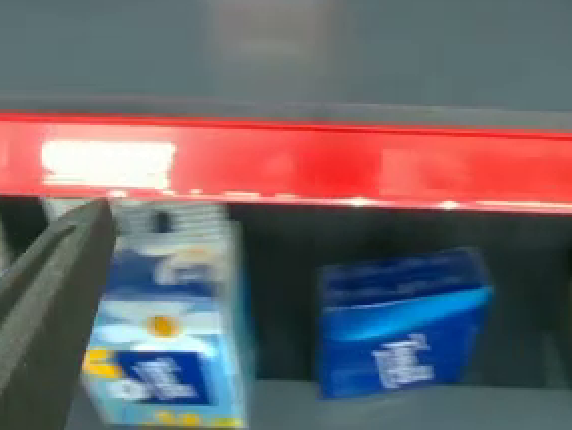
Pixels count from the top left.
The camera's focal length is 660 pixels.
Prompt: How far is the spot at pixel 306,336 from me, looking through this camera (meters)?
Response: approximately 0.711 m

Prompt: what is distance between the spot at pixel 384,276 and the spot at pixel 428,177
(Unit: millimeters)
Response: approximately 279 mm

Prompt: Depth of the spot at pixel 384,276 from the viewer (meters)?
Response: approximately 0.580 m

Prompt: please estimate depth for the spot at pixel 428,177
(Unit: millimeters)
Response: approximately 311 mm

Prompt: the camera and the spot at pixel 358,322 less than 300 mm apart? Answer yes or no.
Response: no

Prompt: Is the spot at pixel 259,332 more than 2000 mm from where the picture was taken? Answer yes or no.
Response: no

